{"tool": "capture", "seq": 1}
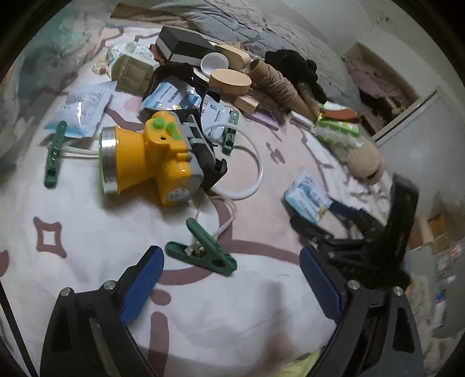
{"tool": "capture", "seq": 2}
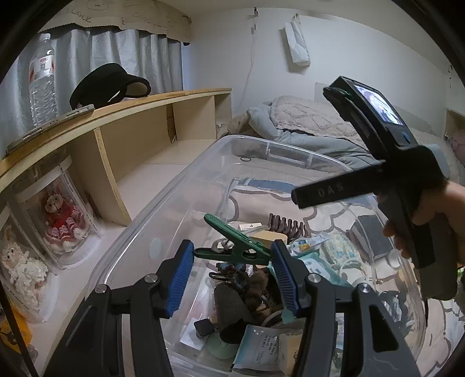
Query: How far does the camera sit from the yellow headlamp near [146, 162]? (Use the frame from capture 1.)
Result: 4.2 inches
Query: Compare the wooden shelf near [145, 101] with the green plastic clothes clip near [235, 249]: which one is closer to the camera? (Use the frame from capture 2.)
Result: the green plastic clothes clip
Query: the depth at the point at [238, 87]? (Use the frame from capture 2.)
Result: 40.7 inches
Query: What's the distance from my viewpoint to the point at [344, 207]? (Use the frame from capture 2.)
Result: 18.2 inches
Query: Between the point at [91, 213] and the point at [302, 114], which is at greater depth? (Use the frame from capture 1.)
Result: the point at [302, 114]
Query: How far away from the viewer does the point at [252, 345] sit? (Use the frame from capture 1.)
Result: 3.8 inches
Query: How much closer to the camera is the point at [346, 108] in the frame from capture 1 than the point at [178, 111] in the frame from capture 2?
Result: 21.5 inches
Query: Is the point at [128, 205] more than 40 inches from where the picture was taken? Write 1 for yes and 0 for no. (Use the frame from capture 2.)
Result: 0
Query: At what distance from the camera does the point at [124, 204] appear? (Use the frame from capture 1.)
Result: 4.5 inches
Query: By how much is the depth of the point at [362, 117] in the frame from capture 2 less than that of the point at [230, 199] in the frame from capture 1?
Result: 2.4 inches
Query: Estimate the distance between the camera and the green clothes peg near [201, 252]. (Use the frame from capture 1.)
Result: 4.7 inches
